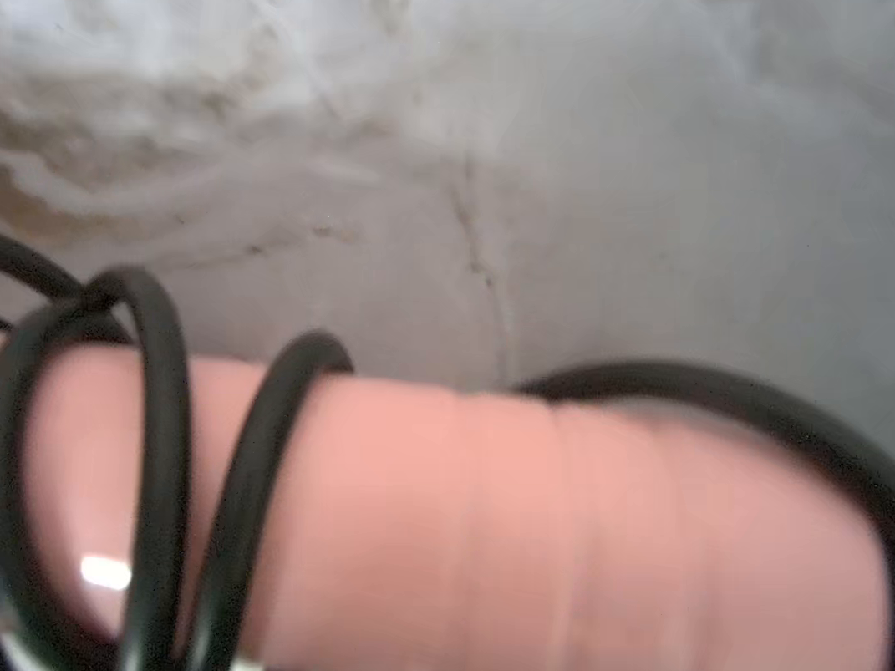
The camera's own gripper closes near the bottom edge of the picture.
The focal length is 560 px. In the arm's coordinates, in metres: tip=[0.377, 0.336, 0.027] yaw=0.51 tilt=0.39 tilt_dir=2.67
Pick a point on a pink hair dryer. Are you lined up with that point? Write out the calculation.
Pink hair dryer: pixel (115, 498)
Where the gripper would land: (378, 660)
Error right in the image ≈ -0.022 m
Error up in the image ≈ 0.039 m
Image right, in the arm's axes = (cos(yaw), sin(yaw)) = (cos(0.51), sin(0.51)) = (0.873, 0.488)
Image up, in the arm's axes = (-sin(yaw), cos(yaw)) = (-0.488, 0.873)
Move = error right * image right + error up * image up = -0.022 * (0.873, 0.488) + 0.039 * (-0.488, 0.873) = (-0.038, 0.023) m
Goal = tip + move = (0.377, 0.336) + (-0.038, 0.023) = (0.339, 0.359) m
Length of the move = sqrt((-0.038)^2 + 0.023^2) = 0.044 m
Lined up (within 0.02 m)? 0.044 >= 0.02, so no
